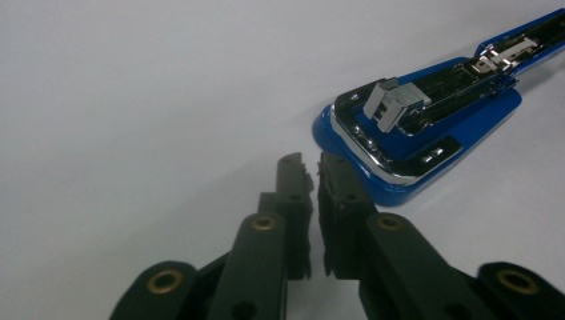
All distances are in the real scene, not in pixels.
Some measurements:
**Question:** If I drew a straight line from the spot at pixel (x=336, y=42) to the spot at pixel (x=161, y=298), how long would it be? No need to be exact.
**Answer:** 0.18m

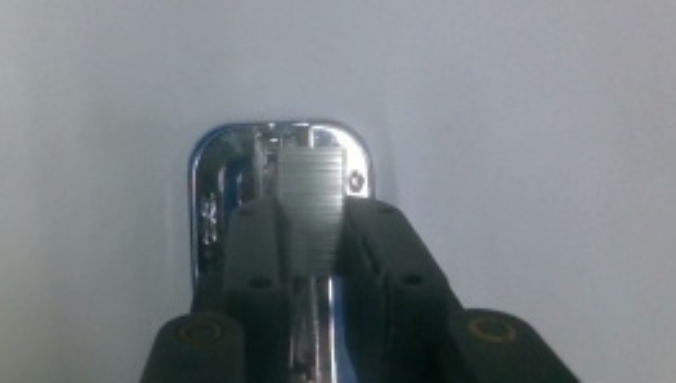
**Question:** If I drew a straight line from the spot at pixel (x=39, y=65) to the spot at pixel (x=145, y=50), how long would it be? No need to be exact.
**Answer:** 0.04m

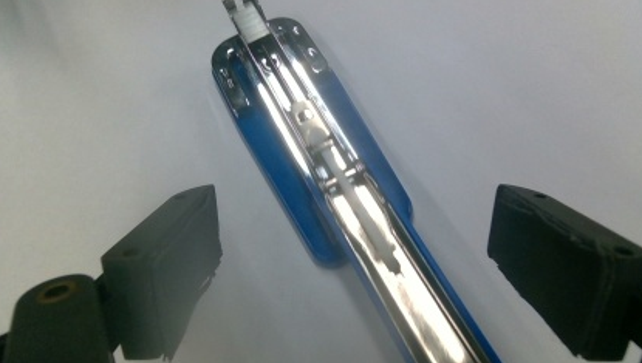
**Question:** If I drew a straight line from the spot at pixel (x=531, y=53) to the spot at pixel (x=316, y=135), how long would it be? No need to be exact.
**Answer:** 0.12m

